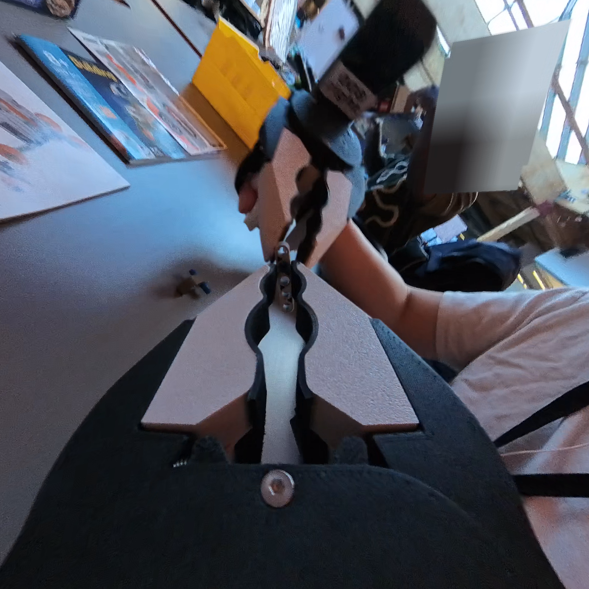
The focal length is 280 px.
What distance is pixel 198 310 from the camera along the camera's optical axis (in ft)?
0.72

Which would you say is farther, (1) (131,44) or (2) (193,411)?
(1) (131,44)

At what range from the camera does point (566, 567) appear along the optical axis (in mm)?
201

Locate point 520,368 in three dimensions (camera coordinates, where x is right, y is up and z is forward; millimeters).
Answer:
(248, -81, 322)

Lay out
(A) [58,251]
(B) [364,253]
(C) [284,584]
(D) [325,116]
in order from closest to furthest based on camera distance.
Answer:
(C) [284,584]
(A) [58,251]
(D) [325,116]
(B) [364,253]

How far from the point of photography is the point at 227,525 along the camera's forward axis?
46mm

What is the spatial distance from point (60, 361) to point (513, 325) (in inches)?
17.44

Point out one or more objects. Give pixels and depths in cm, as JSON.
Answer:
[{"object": "grey table", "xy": [58, 300], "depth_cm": 14.8}]

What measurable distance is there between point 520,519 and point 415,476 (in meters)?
0.02

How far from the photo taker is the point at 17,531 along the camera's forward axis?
9.9 cm

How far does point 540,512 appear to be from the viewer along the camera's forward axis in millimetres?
230

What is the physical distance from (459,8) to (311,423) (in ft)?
23.74

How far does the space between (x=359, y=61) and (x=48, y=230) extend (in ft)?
0.75

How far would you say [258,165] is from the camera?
19.7cm

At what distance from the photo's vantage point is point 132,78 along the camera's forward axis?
0.33 meters

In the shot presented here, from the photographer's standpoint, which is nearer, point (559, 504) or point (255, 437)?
point (255, 437)

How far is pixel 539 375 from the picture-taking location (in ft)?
1.01

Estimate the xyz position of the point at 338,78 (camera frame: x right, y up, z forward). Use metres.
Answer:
(0.033, 0.163, 0.212)
